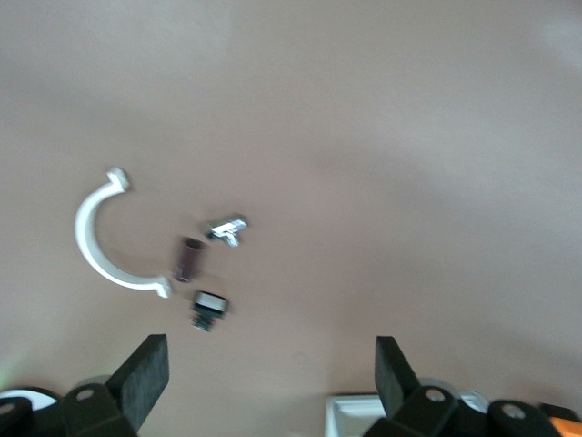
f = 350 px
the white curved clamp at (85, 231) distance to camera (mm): 496
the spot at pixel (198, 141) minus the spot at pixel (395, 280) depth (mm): -88
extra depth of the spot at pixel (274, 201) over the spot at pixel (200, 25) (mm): 83
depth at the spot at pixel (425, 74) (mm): 454
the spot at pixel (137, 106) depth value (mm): 456
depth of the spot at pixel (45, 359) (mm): 592
